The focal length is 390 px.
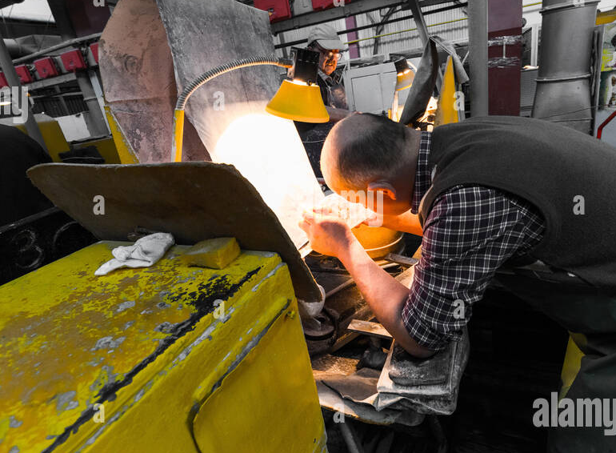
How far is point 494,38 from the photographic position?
111 inches

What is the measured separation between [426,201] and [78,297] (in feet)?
3.17

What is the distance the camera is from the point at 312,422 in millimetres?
1082

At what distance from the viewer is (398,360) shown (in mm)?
1240

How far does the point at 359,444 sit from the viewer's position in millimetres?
1499

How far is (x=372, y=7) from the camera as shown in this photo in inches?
116

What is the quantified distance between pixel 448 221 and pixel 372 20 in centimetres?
1208

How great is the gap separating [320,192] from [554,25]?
2.48 m

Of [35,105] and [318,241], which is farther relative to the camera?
[35,105]

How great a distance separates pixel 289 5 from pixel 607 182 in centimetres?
279

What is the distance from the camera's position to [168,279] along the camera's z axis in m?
0.93

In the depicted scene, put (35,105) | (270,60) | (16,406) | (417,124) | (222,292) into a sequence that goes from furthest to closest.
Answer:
(35,105) → (417,124) → (270,60) → (222,292) → (16,406)

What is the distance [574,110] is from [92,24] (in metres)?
5.87

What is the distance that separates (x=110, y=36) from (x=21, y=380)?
1.40m

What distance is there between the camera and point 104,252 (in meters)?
1.18

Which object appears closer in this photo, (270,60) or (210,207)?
(210,207)

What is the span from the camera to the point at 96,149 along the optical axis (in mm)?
5806

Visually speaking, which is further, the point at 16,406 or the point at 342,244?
the point at 342,244

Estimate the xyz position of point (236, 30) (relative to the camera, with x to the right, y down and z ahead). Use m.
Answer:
(-0.30, -0.85, 1.78)

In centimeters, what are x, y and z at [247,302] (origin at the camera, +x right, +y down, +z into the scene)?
(-12, 16, 83)

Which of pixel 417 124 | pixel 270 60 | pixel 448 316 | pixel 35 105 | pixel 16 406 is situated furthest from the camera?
pixel 35 105

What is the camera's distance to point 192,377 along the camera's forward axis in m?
0.69

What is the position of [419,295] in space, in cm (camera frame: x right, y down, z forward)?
(33, 21, 112)
